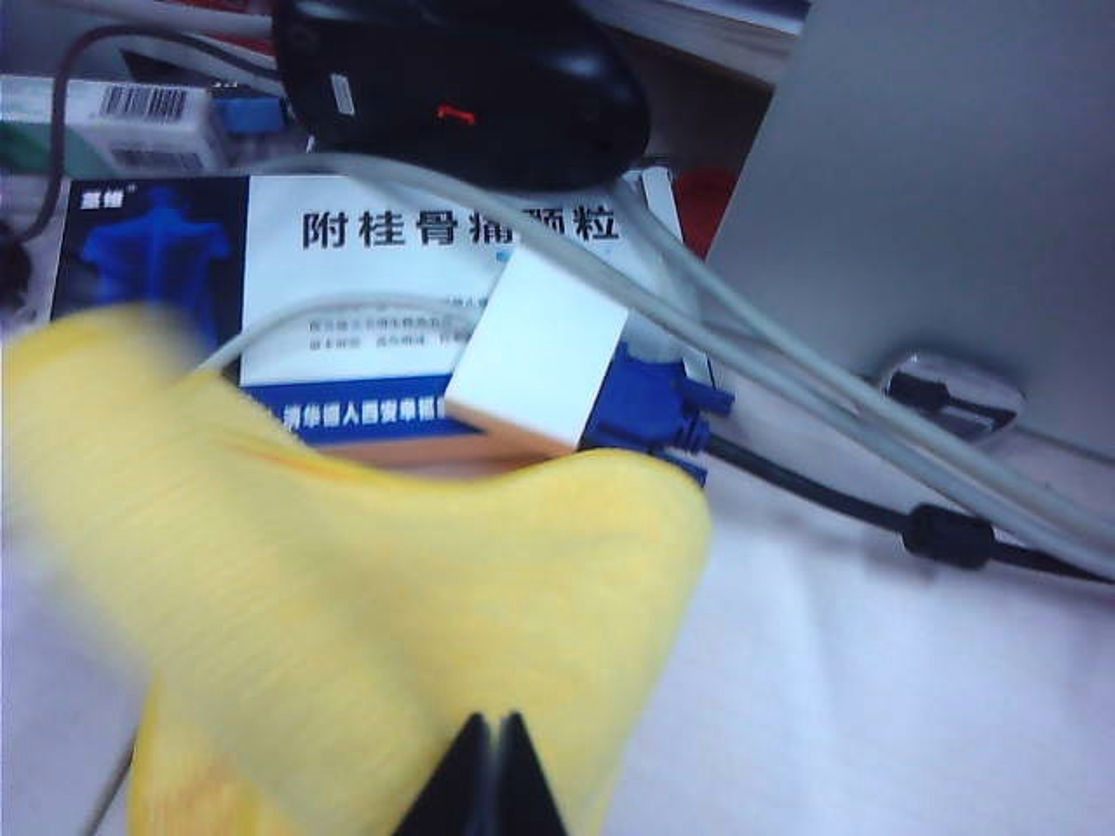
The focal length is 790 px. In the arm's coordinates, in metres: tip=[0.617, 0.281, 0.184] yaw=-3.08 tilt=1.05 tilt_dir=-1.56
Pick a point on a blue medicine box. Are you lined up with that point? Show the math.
Blue medicine box: pixel (418, 279)
Going straight down, the gripper lands at: (493, 788)
Offset right in the image ≈ -0.033 m
Offset up in the image ≈ 0.138 m
Image right, in the arm's axes = (cos(yaw), sin(yaw)) = (cos(-3.08), sin(-3.08)) = (-0.998, -0.062)
Image up, in the arm's axes = (-sin(yaw), cos(yaw)) = (0.062, -0.998)
Move = offset right * image right + offset up * image up = -0.033 * (-0.998, -0.062) + 0.138 * (0.062, -0.998) = (0.041, -0.136) m
New position = tip + move = (0.617, 0.281) + (0.041, -0.136) = (0.658, 0.145) m
Distance to move = sqrt(0.041^2 + (-0.136)^2) = 0.142 m
Lined up (within 0.02 m)? 0.142 >= 0.02, so no
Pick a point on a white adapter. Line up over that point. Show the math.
White adapter: pixel (532, 350)
Going straight down, the gripper lands at: (493, 788)
Offset right in the image ≈ 0.004 m
Offset up in the image ≈ 0.108 m
Image right, in the arm's axes = (cos(yaw), sin(yaw)) = (cos(-3.08), sin(-3.08)) = (-0.998, -0.062)
Image up, in the arm's axes = (-sin(yaw), cos(yaw)) = (0.062, -0.998)
Move = offset right * image right + offset up * image up = 0.004 * (-0.998, -0.062) + 0.108 * (0.062, -0.998) = (0.003, -0.108) m
New position = tip + move = (0.617, 0.281) + (0.003, -0.108) = (0.620, 0.173) m
Distance to move = sqrt(0.003^2 + (-0.108)^2) = 0.108 m
Lined up before the move (within 0.02 m)? 0.108 >= 0.02, so no
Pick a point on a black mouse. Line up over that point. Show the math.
Black mouse: pixel (453, 87)
Going straight down, the gripper lands at: (493, 788)
Offset right in the image ≈ -0.023 m
Offset up in the image ≈ 0.179 m
Image right, in the arm's axes = (cos(yaw), sin(yaw)) = (cos(-3.08), sin(-3.08)) = (-0.998, -0.062)
Image up, in the arm's axes = (-sin(yaw), cos(yaw)) = (0.062, -0.998)
Move = offset right * image right + offset up * image up = -0.023 * (-0.998, -0.062) + 0.179 * (0.062, -0.998) = (0.034, -0.177) m
New position = tip + move = (0.617, 0.281) + (0.034, -0.177) = (0.651, 0.104) m
Distance to move = sqrt(0.034^2 + (-0.177)^2) = 0.180 m
Lined up before the move (within 0.02 m)? 0.180 >= 0.02, so no
